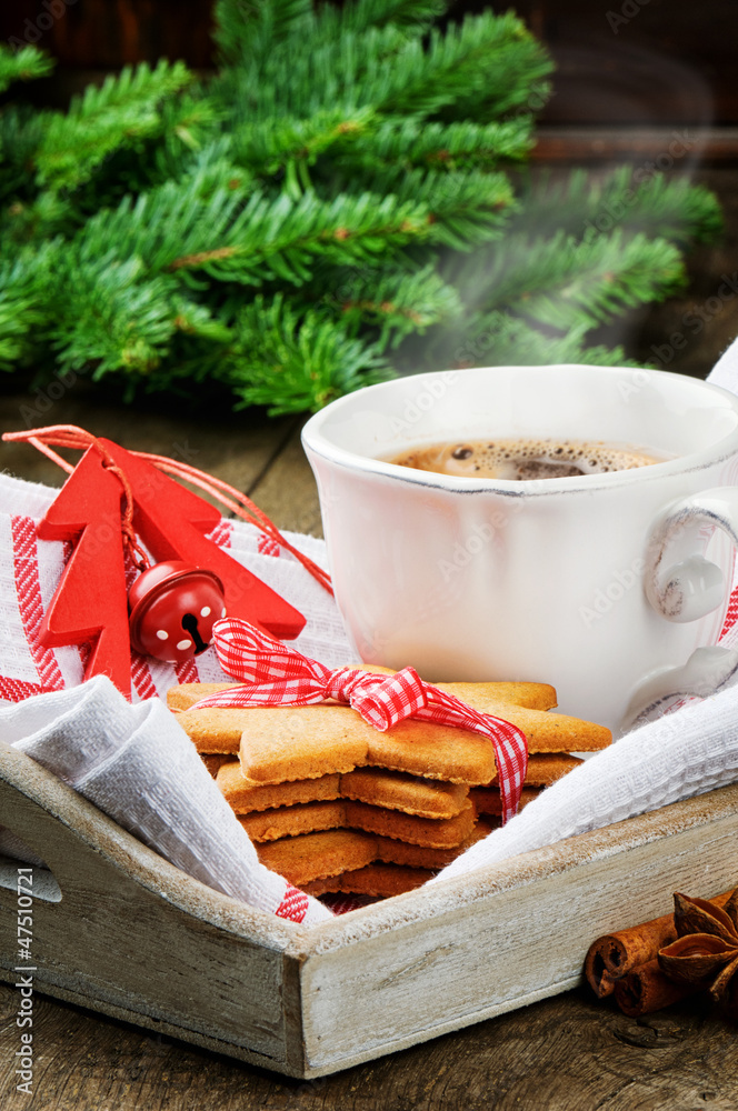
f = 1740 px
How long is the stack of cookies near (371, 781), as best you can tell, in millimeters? About 76 millimeters
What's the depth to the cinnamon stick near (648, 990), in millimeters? About 311 millimeters
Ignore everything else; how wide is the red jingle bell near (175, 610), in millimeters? About 21 millimeters
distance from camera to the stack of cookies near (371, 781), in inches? About 13.2 inches
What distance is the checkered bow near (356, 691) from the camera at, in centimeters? About 35.1 centimeters
